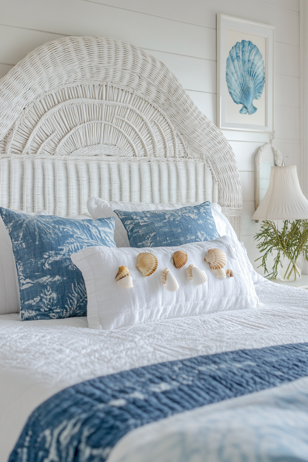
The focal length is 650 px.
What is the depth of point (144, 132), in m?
3.00
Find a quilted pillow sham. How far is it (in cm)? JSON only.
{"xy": [154, 288], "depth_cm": 218.9}
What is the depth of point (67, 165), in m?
2.79
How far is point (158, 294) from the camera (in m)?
2.19
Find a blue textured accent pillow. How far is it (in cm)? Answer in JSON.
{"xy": [169, 226], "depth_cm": 251.5}
